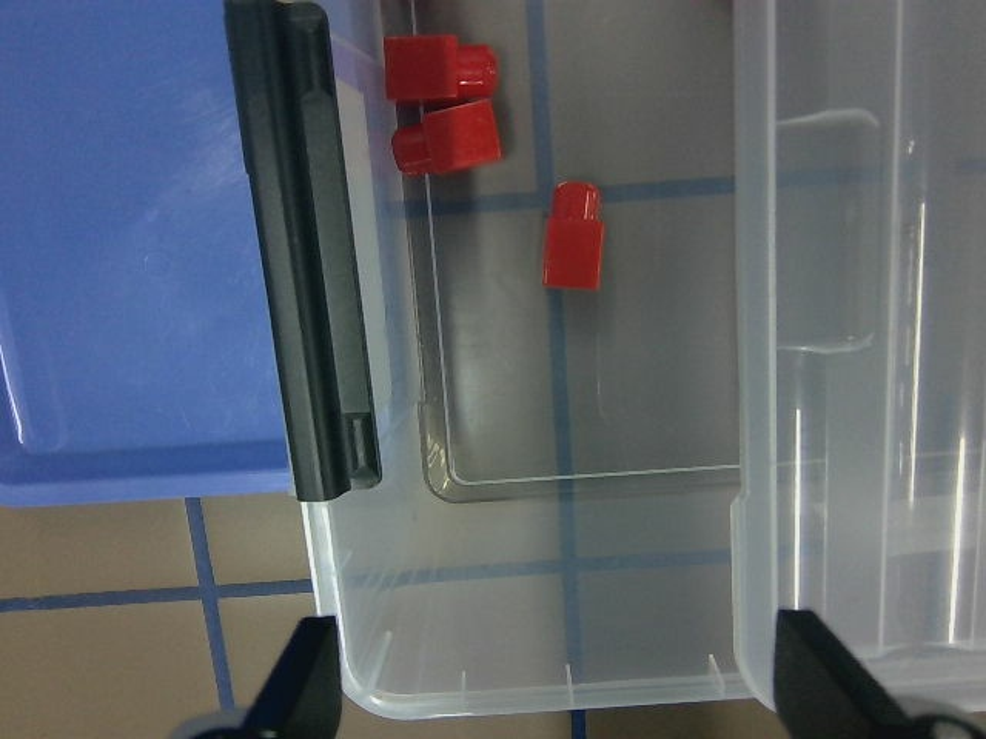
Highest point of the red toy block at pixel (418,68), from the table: 1.4 in.
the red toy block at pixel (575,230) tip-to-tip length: 2.2 in.
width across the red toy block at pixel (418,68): 1.2 in.
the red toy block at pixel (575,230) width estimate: 1.2 in.
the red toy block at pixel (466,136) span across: 1.2 in.
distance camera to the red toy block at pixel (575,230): 15.0 in.
